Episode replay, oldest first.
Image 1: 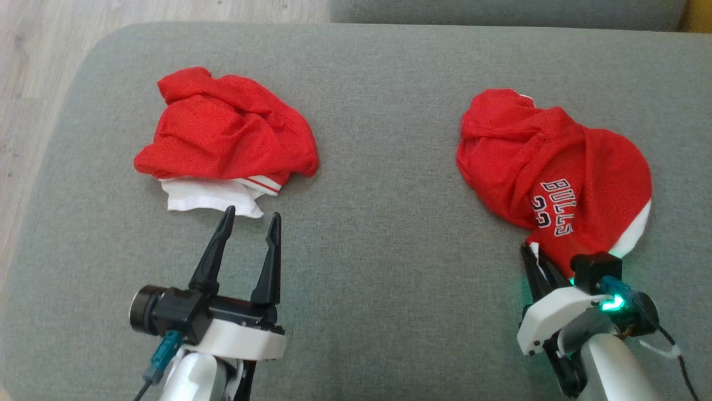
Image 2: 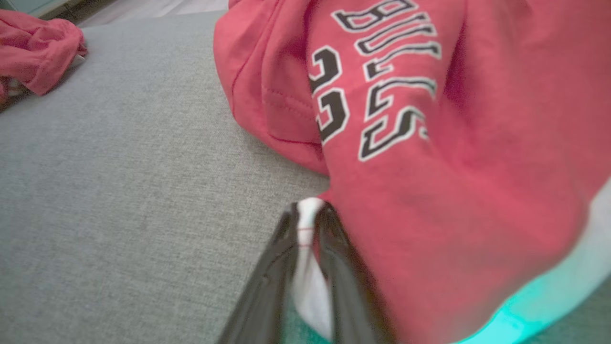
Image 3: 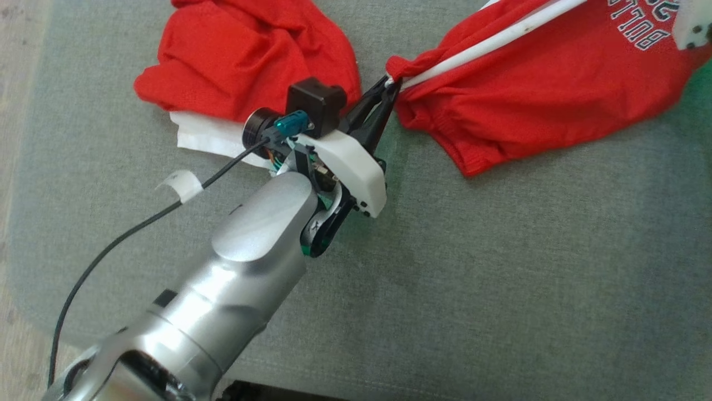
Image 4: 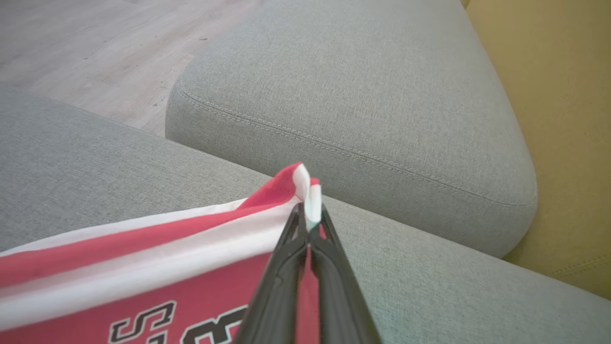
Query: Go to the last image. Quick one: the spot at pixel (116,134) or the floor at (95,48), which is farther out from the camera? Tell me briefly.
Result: The floor at (95,48), by depth.
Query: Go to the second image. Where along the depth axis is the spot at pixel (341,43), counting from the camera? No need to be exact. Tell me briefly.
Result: 78 mm or so.
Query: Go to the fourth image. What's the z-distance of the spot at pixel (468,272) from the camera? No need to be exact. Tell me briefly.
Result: The spot at pixel (468,272) sits about 195 mm away.
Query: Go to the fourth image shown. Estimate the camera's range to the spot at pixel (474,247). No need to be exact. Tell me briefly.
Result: The spot at pixel (474,247) sits about 315 mm away.
